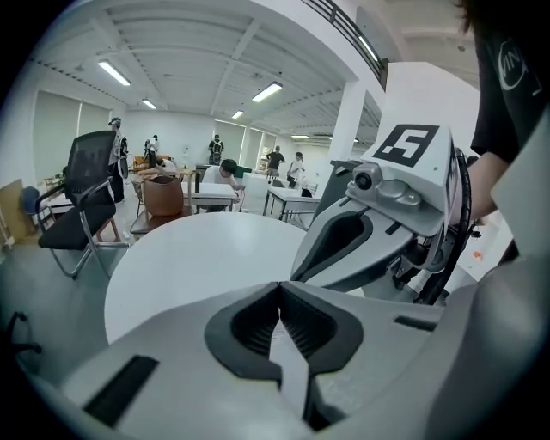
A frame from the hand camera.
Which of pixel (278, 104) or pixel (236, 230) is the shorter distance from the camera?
pixel (236, 230)
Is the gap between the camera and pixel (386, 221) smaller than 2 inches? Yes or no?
no
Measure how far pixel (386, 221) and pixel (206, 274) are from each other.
approximately 10.4 inches
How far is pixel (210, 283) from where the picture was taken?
approximately 7.6 inches
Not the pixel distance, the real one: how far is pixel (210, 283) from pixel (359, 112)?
approximately 93.9 inches
